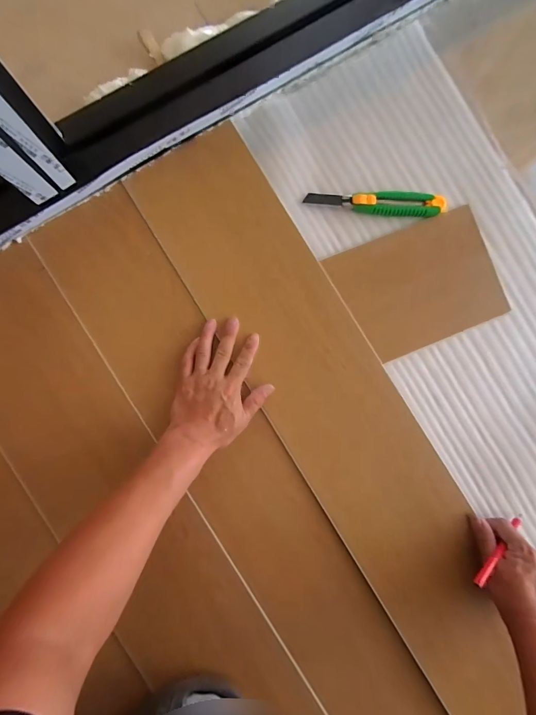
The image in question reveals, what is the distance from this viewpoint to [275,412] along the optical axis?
508 mm

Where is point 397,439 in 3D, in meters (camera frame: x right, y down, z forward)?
(0.186, 0.118, 0.504)

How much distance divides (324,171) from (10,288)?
1.596 feet

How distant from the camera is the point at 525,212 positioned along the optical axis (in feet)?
1.786

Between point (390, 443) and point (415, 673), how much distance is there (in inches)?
13.14

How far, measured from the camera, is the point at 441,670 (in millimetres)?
493

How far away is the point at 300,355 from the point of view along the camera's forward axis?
0.515m

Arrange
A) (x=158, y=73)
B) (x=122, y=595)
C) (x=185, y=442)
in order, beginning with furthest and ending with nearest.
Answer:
(x=158, y=73) > (x=185, y=442) > (x=122, y=595)

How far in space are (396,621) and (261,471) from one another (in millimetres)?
288

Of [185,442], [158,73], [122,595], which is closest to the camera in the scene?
[122,595]

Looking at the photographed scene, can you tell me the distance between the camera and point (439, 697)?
0.498m

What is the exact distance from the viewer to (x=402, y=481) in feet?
1.658

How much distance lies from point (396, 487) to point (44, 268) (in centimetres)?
59.3

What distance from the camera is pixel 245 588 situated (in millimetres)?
501

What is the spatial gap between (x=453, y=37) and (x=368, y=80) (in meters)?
0.176

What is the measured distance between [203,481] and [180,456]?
0.100 m

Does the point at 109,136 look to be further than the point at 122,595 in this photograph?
Yes

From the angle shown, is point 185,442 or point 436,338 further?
point 436,338

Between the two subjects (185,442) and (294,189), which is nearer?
(185,442)

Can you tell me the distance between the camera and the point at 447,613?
49.4cm

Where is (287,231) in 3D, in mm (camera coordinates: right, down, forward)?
(30, -188, 523)

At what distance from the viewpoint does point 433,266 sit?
540 millimetres

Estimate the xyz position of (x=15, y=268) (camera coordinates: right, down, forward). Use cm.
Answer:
(-35.7, -12.5, 49.5)
